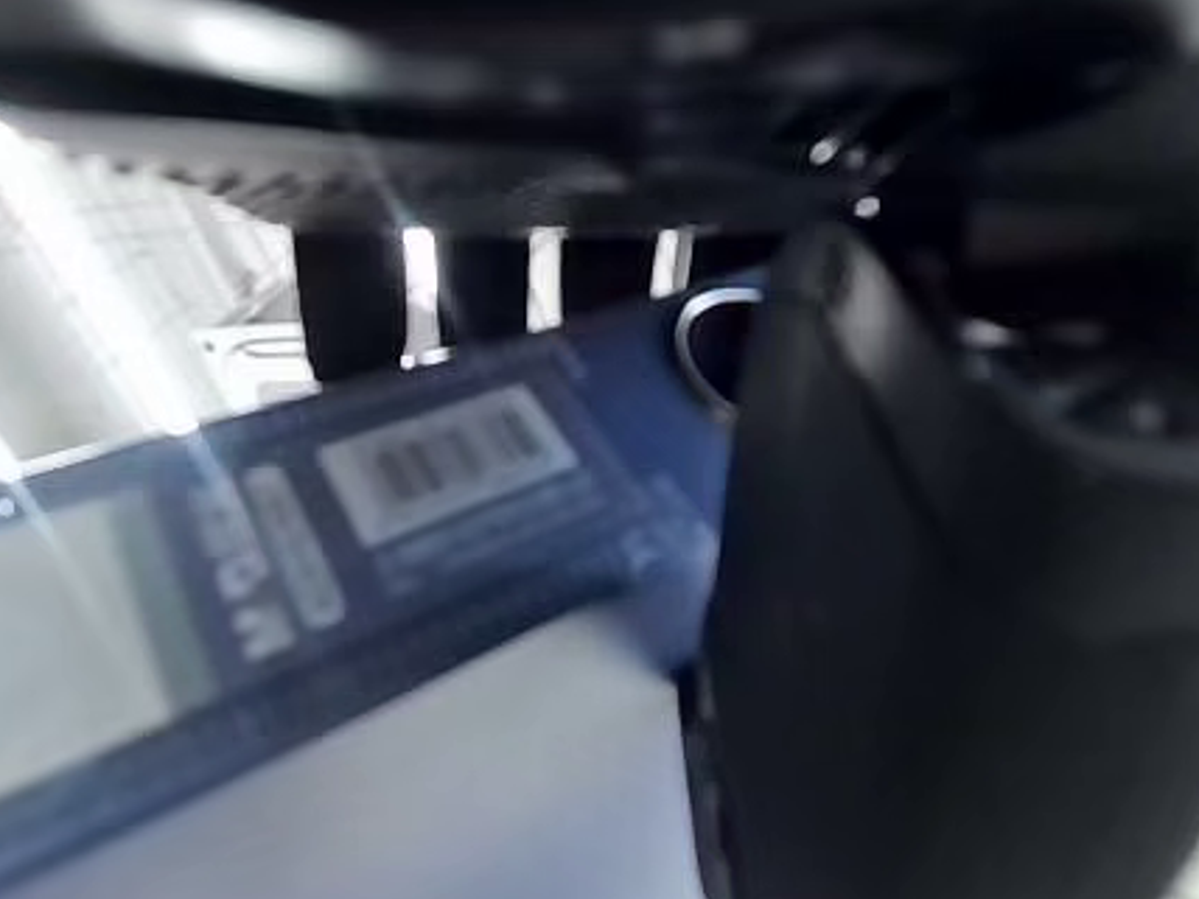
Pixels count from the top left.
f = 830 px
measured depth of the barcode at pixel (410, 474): 3.2 inches
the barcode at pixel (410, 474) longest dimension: 0.9 inches
